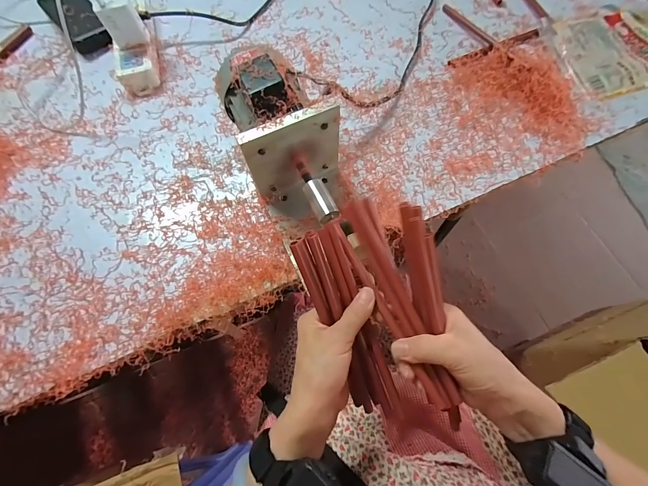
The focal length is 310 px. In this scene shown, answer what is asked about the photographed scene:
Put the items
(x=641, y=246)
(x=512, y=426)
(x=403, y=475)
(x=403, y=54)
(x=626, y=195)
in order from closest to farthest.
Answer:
(x=512, y=426)
(x=403, y=475)
(x=403, y=54)
(x=641, y=246)
(x=626, y=195)

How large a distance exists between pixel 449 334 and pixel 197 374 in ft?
3.268

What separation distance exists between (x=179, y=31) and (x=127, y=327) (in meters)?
0.509

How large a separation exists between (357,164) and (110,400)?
1.139m

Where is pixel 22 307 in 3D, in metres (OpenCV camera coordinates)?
(-0.366, 0.079, 0.375)

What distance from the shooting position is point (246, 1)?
0.580m

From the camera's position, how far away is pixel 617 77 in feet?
1.549

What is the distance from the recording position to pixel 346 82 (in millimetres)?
494

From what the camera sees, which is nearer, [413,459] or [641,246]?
[413,459]

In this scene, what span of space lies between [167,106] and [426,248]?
1.499ft

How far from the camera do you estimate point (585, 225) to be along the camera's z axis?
3.994 ft

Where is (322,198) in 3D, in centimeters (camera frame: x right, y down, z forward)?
(-0.2, -4.9, 34.0)

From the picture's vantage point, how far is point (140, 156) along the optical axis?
1.485 ft

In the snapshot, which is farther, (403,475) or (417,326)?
(403,475)

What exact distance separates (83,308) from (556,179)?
160.6cm

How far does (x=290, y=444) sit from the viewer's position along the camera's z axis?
0.821 ft

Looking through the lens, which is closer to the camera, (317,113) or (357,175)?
(317,113)

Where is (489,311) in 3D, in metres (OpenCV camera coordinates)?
(0.599, 0.246, 1.117)

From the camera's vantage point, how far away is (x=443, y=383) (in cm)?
27.5

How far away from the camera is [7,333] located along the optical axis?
0.362 m

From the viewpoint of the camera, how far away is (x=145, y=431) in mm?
1032

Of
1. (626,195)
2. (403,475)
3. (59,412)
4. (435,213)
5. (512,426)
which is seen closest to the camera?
(512,426)

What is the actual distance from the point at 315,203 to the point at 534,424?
0.912ft
